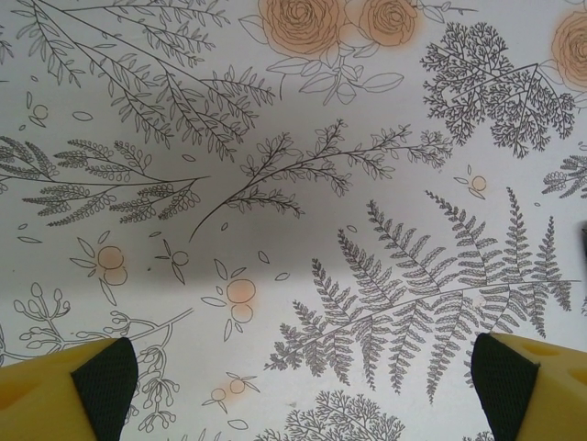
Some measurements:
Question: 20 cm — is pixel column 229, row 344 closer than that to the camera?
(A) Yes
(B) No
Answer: (A) Yes

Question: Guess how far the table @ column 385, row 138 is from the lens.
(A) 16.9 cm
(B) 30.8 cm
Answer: (A) 16.9 cm

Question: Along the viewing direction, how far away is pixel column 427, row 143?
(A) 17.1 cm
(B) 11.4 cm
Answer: (A) 17.1 cm

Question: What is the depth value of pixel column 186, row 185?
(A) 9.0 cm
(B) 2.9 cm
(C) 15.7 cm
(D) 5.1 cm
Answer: (C) 15.7 cm

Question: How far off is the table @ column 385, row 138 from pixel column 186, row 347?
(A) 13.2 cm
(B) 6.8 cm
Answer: (A) 13.2 cm

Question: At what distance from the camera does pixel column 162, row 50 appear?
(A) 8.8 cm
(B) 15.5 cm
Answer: (B) 15.5 cm

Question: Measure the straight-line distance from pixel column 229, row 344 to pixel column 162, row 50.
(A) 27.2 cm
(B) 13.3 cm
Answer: (B) 13.3 cm

